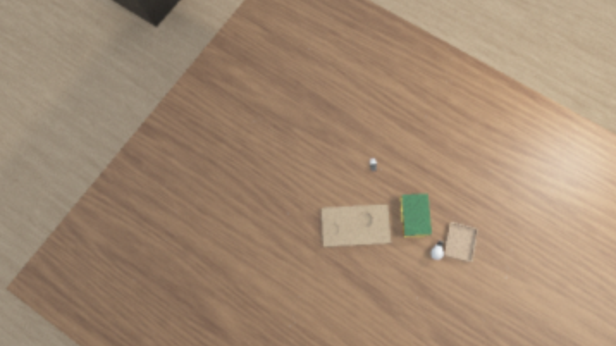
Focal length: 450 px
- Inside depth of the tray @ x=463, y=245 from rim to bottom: 0.8 cm
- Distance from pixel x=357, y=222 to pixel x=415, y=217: 14.0 cm
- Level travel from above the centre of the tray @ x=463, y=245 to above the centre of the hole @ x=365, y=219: 23.5 cm
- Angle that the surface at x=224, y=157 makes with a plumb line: 90 degrees
